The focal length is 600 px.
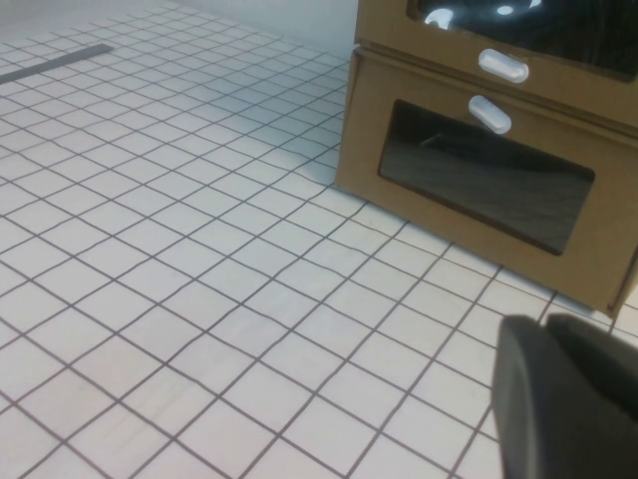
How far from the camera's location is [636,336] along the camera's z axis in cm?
46.2

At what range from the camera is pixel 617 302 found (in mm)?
466

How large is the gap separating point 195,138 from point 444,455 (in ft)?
1.53

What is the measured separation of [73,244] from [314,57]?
23.34 inches

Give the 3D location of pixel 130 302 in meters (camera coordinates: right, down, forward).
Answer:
(-0.134, 0.038, 0.451)

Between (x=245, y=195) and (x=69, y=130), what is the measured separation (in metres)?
0.24

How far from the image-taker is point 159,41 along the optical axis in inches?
38.12

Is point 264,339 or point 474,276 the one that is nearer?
point 264,339

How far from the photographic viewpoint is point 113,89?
31.10 inches

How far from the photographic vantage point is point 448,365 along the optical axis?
424mm

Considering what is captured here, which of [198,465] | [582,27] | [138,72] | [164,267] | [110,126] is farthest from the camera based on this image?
[138,72]

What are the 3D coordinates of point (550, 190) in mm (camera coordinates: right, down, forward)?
(185, -48, 466)

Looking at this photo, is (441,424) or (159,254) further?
(159,254)

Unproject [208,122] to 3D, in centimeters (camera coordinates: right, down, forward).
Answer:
(-12.2, -15.8, 73.1)

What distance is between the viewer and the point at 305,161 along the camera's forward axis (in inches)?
26.28

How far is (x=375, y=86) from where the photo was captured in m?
0.54

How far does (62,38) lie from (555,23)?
774 mm

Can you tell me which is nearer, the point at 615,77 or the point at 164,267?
the point at 615,77

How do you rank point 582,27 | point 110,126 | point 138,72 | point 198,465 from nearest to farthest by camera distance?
1. point 198,465
2. point 582,27
3. point 110,126
4. point 138,72

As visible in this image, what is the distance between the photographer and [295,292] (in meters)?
0.48

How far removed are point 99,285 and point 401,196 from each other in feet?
0.91

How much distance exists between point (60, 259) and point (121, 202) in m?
0.10

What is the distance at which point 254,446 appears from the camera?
0.36 metres
